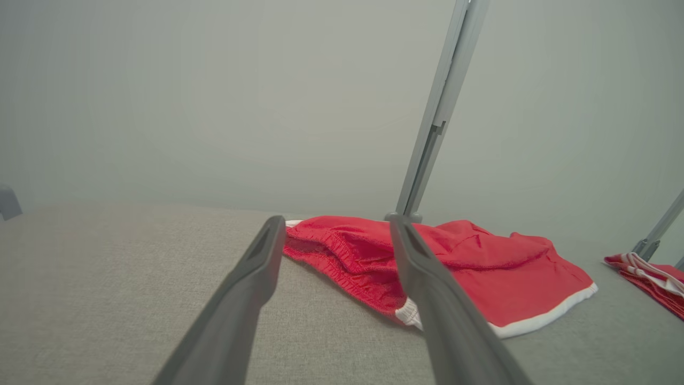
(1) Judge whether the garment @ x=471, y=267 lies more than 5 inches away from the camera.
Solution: yep
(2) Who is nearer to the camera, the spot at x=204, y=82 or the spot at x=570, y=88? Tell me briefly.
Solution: The nearer one is the spot at x=204, y=82.
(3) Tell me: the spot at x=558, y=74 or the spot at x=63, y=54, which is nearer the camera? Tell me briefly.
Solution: The spot at x=63, y=54 is the nearer one.
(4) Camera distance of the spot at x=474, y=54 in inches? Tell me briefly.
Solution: Approximately 23.3 inches.
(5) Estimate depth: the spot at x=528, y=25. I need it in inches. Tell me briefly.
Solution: It's roughly 22.6 inches from the lens.
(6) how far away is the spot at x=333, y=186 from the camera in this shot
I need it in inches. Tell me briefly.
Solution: I'd estimate 26.2 inches.
